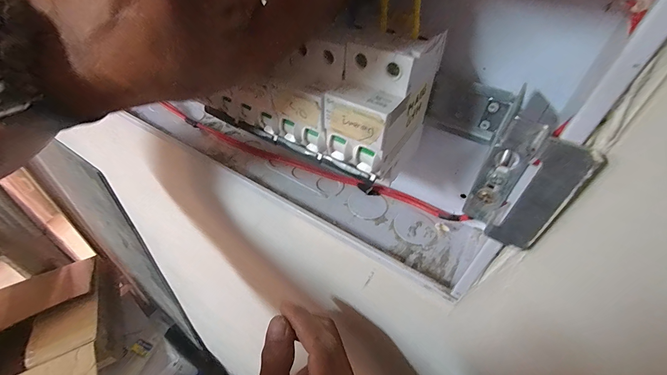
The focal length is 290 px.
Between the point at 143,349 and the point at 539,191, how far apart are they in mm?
1337

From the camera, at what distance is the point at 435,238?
22.7 cm

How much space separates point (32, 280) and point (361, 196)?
1.38 m

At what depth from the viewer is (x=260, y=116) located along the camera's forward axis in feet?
0.63

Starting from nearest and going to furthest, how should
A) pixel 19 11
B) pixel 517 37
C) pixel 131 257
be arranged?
pixel 19 11, pixel 517 37, pixel 131 257

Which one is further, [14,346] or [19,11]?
[14,346]

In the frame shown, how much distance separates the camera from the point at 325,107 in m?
0.15

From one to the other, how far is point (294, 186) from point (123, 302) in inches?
50.40

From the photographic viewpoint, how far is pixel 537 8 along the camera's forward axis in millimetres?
146

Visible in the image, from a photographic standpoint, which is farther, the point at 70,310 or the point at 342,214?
the point at 70,310

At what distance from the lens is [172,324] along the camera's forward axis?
1.11 meters

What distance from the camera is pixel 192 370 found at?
106.2 centimetres

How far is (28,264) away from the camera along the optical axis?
1094mm

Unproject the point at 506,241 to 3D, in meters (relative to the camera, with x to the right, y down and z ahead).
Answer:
(0.083, 0.026, 0.140)

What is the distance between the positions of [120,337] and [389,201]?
1273 mm

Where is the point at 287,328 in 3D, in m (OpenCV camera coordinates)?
(-0.036, 0.110, 0.228)

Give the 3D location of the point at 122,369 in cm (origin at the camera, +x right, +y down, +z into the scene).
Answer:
(-72.6, 62.6, 100.5)

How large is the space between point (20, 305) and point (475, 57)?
4.727 feet

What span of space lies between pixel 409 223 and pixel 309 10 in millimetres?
167

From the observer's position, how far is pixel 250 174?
0.27m

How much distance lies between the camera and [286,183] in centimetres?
26.4

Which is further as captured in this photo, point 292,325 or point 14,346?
point 14,346

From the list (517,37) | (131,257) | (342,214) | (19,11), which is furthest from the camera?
(131,257)
